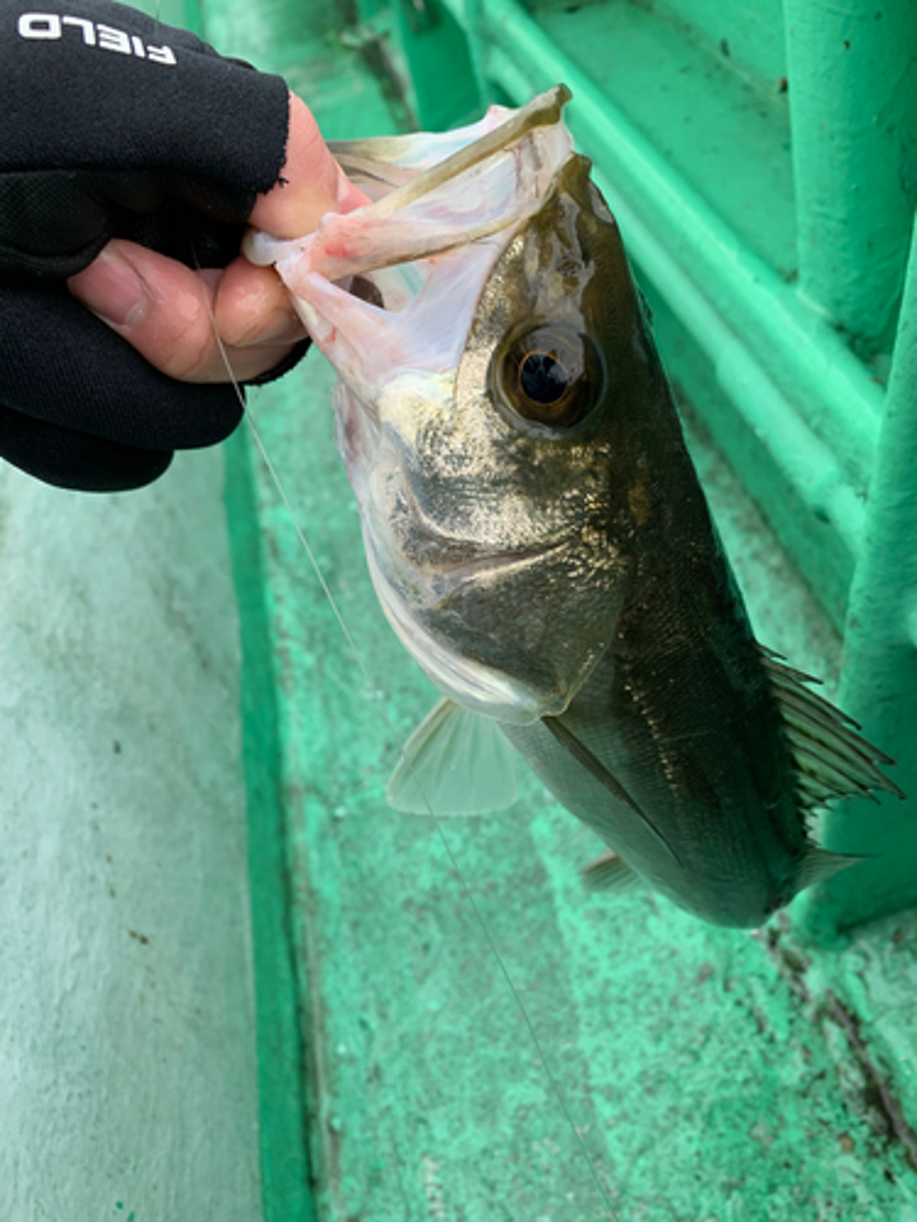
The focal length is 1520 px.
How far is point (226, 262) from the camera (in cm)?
34.7
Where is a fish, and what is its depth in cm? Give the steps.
Position in the image: (553, 526)
Edge pixels: (392, 138), (737, 922)
Apparent size = √((737 − 392)² + (922 − 138)²) = 857 px
Actual size ≈ 19.0 cm
Depth = focal length × actual size ÷ apparent size = 1520 × 19.0 ÷ 857 = 33.7 cm
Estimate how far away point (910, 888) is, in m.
0.483
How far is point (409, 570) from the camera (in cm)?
34.1
